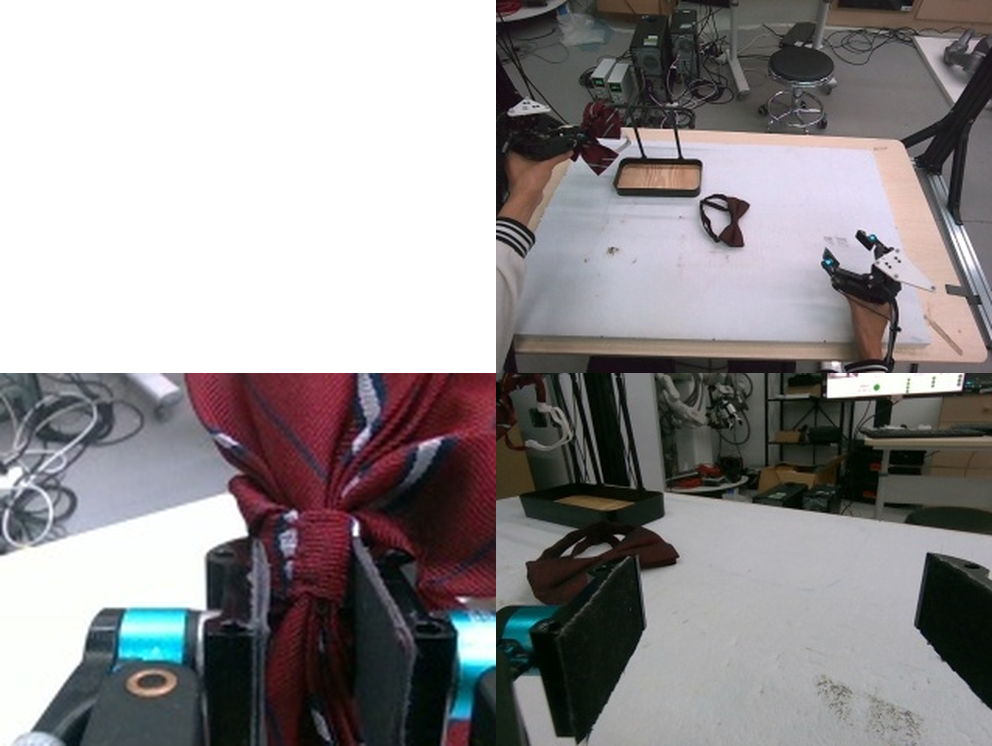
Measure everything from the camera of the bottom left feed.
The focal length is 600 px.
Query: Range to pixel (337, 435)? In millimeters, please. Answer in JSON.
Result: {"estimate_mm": 92}
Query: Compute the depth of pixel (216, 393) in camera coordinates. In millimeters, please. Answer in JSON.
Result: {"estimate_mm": 99}
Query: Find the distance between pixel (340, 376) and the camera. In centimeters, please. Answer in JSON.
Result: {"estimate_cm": 9.0}
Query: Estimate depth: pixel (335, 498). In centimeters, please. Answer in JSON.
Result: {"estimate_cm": 9.4}
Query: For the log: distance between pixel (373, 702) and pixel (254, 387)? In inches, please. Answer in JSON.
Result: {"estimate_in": 2.0}
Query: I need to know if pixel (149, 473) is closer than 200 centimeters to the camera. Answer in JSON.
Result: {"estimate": true}
